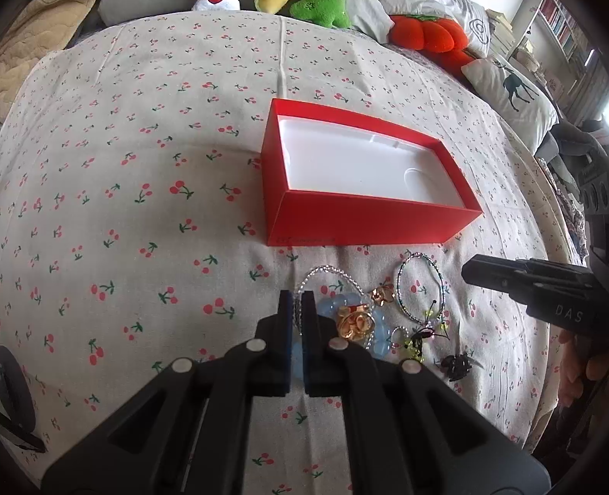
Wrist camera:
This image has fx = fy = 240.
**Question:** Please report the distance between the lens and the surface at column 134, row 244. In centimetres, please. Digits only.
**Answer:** 12.7

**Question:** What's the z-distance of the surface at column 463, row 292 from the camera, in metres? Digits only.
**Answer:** 0.192

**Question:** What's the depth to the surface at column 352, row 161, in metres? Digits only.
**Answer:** 0.169

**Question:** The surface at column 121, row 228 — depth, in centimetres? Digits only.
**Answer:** 12.6

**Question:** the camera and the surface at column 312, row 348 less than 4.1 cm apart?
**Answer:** No

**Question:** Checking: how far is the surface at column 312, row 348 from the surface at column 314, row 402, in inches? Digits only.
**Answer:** 2.9

